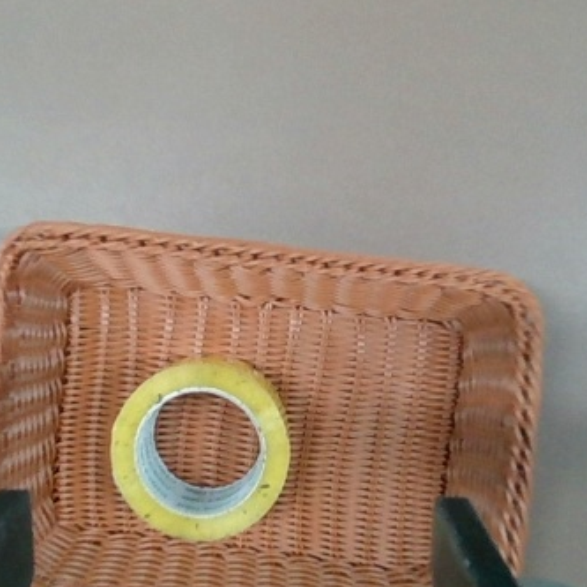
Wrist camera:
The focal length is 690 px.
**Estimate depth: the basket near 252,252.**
16.6 in

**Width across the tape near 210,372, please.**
4.5 in

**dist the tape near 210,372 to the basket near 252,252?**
3.2 in

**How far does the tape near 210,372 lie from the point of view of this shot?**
17.1 in

